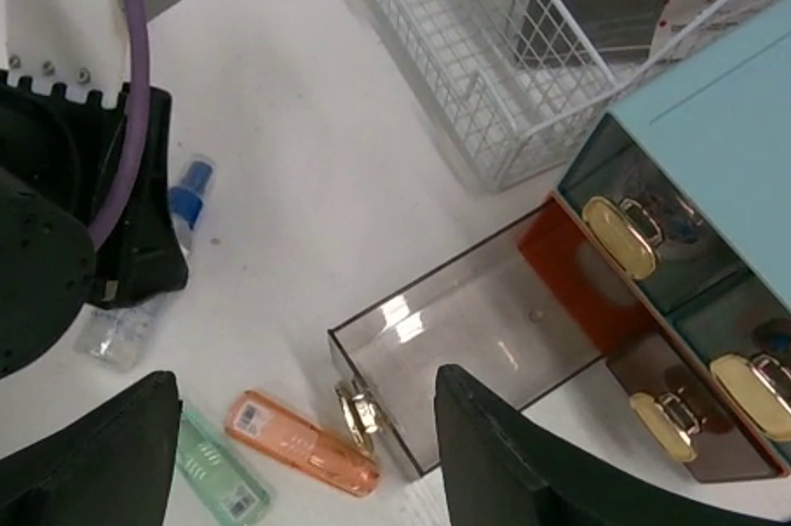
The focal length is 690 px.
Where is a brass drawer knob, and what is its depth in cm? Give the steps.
Position in the image: (758, 382)
Edges: (744, 410), (788, 369)
Apparent size = √((788 − 744)² + (410 − 369)²) = 60 px
Real size ≈ 2.2 cm
Depth = focal length × real size / apparent size = 690 × 2.2 / 60 = 25.3 cm
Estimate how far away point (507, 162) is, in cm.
37.7
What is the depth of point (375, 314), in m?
0.392
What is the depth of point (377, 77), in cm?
44.3
